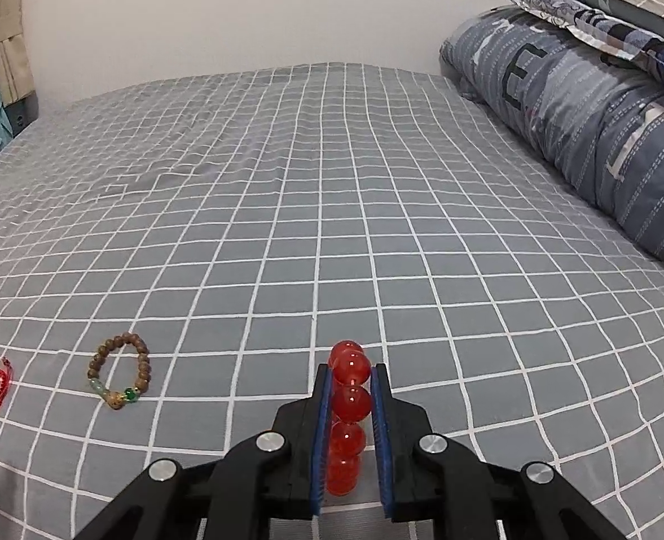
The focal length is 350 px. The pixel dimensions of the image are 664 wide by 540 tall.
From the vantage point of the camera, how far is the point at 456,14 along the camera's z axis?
0.779 metres

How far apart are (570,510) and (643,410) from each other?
9.35 inches

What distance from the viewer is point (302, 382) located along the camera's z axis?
0.212m

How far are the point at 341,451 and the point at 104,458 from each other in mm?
164

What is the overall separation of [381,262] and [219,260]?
15.0cm

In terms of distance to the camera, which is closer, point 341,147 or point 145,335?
point 145,335

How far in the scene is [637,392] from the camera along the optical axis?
18.1 centimetres

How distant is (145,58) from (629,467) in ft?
4.281

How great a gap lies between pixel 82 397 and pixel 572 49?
2.736ft

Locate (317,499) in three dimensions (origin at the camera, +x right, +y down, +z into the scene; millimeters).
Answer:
(-4, 45, 58)

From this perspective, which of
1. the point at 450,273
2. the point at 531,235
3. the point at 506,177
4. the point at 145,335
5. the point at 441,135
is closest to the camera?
the point at 145,335

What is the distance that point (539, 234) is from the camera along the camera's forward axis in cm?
36.7

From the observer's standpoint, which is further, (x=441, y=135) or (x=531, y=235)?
(x=441, y=135)

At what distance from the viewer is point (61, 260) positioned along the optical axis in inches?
12.57

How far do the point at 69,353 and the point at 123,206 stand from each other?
0.260 m

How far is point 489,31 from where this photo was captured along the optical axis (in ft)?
2.100

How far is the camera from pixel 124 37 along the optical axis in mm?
758

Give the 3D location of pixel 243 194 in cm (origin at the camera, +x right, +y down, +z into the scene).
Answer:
(-11.4, -9.7, 43.2)

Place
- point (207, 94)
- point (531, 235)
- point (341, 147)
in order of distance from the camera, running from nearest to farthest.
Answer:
point (531, 235), point (341, 147), point (207, 94)

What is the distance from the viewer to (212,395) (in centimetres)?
20.1

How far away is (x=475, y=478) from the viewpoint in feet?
0.186

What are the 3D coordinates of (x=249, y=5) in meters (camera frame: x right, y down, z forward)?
(-0.249, -0.754, 0.762)

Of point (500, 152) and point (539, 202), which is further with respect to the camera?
point (500, 152)
